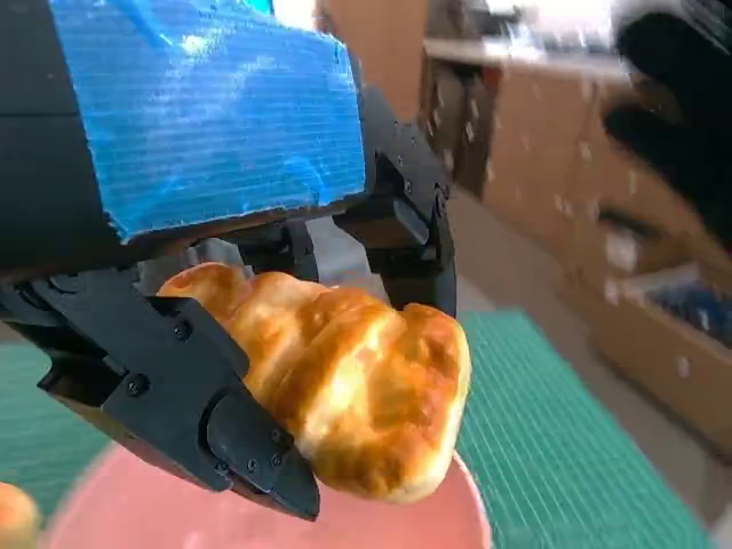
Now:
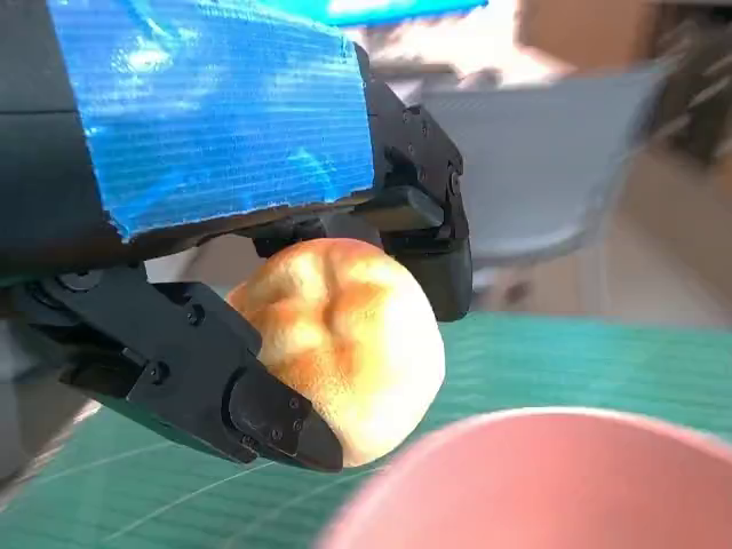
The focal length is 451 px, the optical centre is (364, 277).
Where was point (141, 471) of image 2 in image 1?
out of view
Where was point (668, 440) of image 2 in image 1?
hidden
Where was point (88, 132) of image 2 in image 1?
on the gripper
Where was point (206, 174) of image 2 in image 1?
on the gripper
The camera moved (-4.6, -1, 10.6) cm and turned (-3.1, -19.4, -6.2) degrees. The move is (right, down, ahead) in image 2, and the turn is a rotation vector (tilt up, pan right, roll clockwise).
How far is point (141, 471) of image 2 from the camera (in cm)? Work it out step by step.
Same point in image 1: out of view, so can't triangulate
Estimated depth ≈ 27.9 cm
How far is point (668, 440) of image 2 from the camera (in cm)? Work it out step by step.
Same point in image 1: hidden, so can't triangulate
Estimated depth ≈ 17.4 cm
